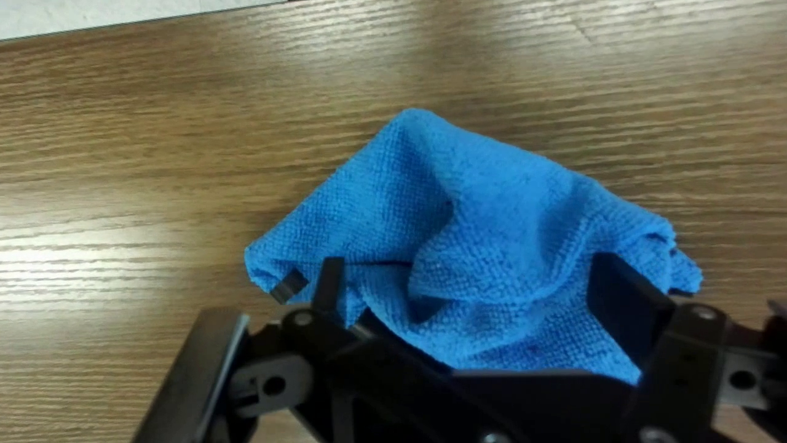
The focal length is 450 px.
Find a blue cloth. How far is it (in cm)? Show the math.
Pixel: (465, 226)
Endpoints: (436, 358), (520, 149)
Apparent span = sqrt((520 - 436)^2 + (358 - 149)^2) = 225 px
Actual span: about 7.6 cm
Depth = focal length * actual span / apparent span = 450 * 7.6 / 225 = 15.2 cm
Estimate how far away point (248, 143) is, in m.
0.197
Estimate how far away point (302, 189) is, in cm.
19.8
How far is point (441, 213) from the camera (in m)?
0.156
